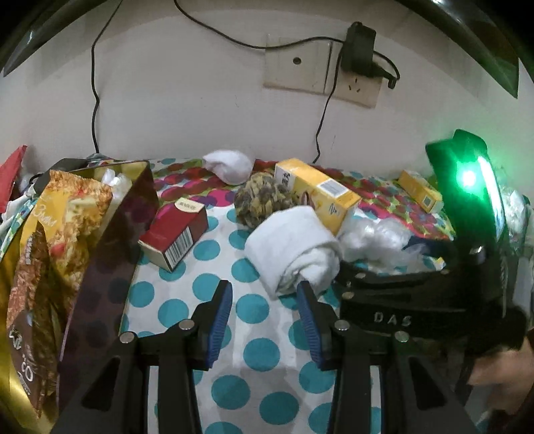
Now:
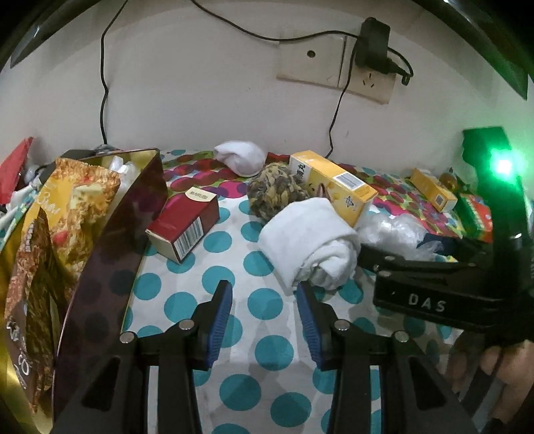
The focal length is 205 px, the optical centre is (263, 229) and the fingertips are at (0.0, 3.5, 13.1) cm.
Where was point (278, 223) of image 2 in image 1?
[262, 232]
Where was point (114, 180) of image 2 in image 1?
[107, 193]
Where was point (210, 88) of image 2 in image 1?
[198, 97]
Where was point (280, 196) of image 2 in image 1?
[264, 205]
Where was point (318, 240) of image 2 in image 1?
[298, 249]
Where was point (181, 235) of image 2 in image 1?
[171, 245]
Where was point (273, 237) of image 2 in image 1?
[258, 246]
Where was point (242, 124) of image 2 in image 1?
[229, 131]
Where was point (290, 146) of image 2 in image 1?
[278, 152]
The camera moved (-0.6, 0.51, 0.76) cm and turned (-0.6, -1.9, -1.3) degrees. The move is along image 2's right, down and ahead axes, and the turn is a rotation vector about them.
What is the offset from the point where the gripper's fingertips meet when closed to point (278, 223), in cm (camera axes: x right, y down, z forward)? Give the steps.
Match in image 1: (262, 232)
Lens distortion: small
Corrected for the turn = (262, 232) rotated by (0.6, 1.9, 1.3) degrees = (269, 230)
Parallax in x = 269 − 278 = -9 px, too small to triangulate
Estimated depth ≈ 14.6 cm
Right of the camera = (x − centre x) × depth ÷ focal length = (278 − 263) × 14.6 ÷ 205 = 1.1 cm
Down from the camera = (y − centre y) × depth ÷ focal length = (223 − 229) × 14.6 ÷ 205 = -0.4 cm
Offset = (right, down, depth) − fingertips = (1.1, -0.4, 14.6) − (0.0, 3.5, 13.1) = (1.1, -3.9, 1.5) cm
Would the fingertips close on that exact spot? no
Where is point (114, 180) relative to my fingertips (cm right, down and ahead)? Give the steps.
Match in image 1: (107, 193)
Lens distortion: too large to triangulate
Estimated depth ≈ 12.9 cm
Right of the camera ≈ -11.9 cm
Down from the camera ≈ -3.9 cm
Offset = (right, down, depth) − fingertips = (-11.9, -3.9, 12.9) − (0.0, 3.5, 13.1) = (-11.9, -7.4, -0.2) cm
Would the fingertips close on that exact spot? no
